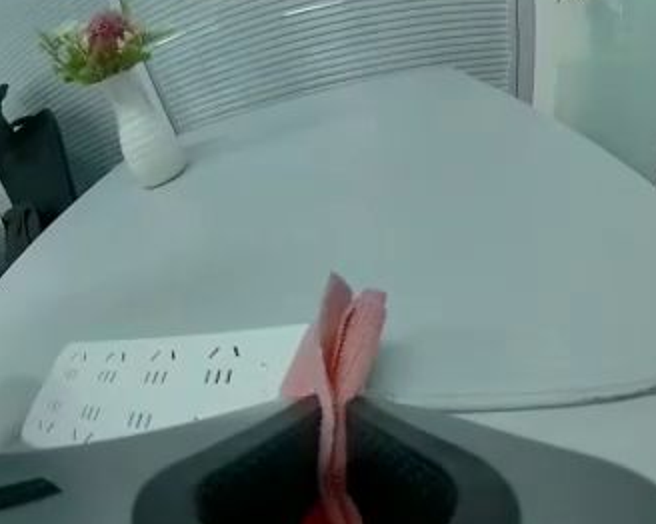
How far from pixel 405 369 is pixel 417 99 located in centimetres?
54.4

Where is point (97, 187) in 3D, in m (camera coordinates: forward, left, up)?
(0.706, 0.636, 0.200)

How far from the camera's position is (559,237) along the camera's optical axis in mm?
201

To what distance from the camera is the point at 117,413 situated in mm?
150

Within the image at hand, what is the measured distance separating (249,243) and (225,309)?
0.083m

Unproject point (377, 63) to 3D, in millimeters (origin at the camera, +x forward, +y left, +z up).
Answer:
(777, -140, 583)

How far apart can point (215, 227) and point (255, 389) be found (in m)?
0.238

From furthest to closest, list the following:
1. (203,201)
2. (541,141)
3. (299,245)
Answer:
(203,201), (541,141), (299,245)

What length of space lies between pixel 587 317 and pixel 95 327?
1.353 ft

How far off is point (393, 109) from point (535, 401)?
523 mm

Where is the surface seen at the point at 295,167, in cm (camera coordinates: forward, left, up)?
(40.8, 4.7, 13.2)

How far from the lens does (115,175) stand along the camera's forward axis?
0.729 m

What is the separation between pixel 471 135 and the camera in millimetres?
361

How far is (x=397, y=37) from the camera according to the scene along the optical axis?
0.733 meters

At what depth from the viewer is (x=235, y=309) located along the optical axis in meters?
0.235

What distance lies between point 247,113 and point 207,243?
0.649 m

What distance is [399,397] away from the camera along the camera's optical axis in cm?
15.3

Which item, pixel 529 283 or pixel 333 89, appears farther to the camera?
pixel 333 89

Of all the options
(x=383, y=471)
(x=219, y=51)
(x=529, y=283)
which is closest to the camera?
(x=383, y=471)

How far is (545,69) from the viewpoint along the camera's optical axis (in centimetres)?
89.6

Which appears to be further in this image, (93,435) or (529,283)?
(529,283)

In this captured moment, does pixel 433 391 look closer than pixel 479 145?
Yes

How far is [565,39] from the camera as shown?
0.810 metres
